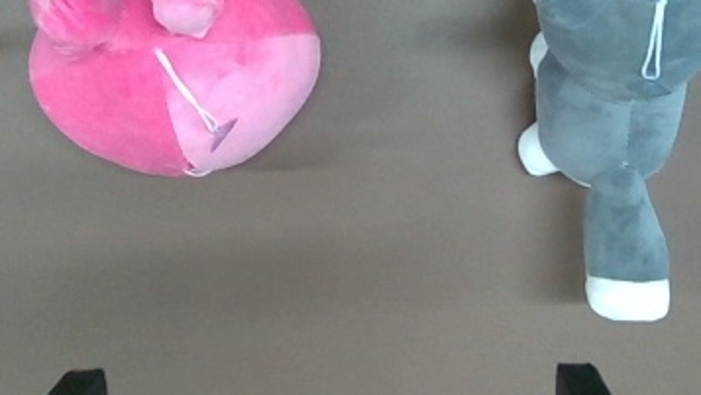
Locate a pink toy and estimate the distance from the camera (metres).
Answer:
x=175, y=63, 0.431 m
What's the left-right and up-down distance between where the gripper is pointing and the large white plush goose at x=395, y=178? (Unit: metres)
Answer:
Not found.
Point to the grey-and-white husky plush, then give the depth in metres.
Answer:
x=635, y=52, 0.436 m
